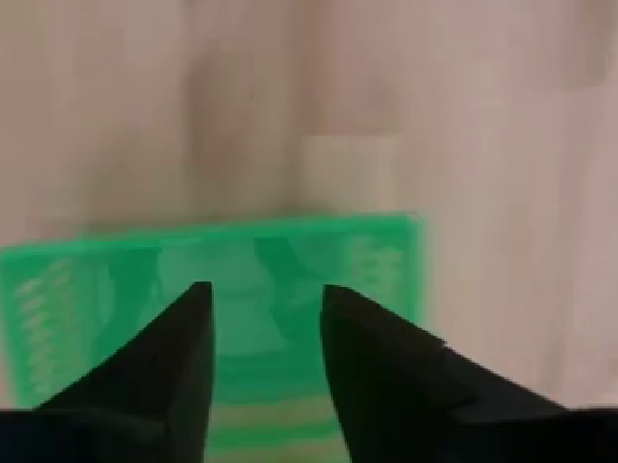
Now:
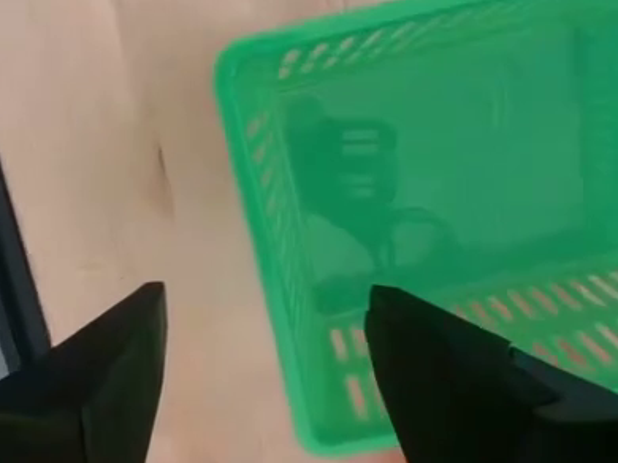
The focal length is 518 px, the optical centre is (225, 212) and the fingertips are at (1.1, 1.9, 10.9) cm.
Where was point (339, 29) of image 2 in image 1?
[96, 248]
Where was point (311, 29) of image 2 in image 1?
[84, 243]
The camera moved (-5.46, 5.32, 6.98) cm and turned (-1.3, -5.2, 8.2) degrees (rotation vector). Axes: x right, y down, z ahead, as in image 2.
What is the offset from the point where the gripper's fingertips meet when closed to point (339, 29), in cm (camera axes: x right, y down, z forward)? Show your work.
Same point in image 1: (96, 248)
Lens distortion: small
Corrected for the turn = (96, 248) rotated by (1.3, 5.2, -8.2) degrees = (150, 250)
Shift in y = 250 − 29 = 221 px
Pixels from centre = 250 − 212 = 38 px
Depth = (focal length × move down − pixels from centre × move ahead) / shift = (518 × 5.32 − 38 × 6.98) / 221 = (2755.76 − 265.24) / 221 = 2490.52 / 221 = 11.3 cm
Right of the camera = (x − centre x) × depth / focal length = (339 − 225) × 11.3 / 518 = 2.5 cm
Down from the camera = (y − centre y) × depth / focal length = (29 − 212) × 11.3 / 518 = -4.0 cm
Offset = (right, down, depth) − fingertips = (2.5, -4.0, 11.3) − (1.1, 1.9, 10.9) = (1.4, -5.9, 0.4) cm
If I closed now, would that point be between the fingertips? no
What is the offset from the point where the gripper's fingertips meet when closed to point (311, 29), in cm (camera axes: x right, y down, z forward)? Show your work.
Same point in image 1: (84, 243)
Lens distortion: small
Corrected for the turn = (84, 243) rotated by (1.3, 5.2, -8.2) degrees = (138, 247)
Shift in y = 247 − 29 = 218 px
Pixels from centre = 247 − 212 = 35 px
Depth = (focal length × move down − pixels from centre × move ahead) / shift = (518 × 5.32 − 35 × 6.98) / 218 = (2755.76 − 244.3) / 218 = 2511.46 / 218 = 11.5 cm
Right of the camera = (x − centre x) × depth / focal length = (311 − 225) × 11.5 / 518 = 1.9 cm
Down from the camera = (y − centre y) × depth / focal length = (29 − 212) × 11.5 / 518 = -4.1 cm
Offset = (right, down, depth) − fingertips = (1.9, -4.1, 11.5) − (1.1, 1.9, 10.9) = (0.8, -6.0, 0.6) cm
If I closed now, would that point be between the fingertips? no
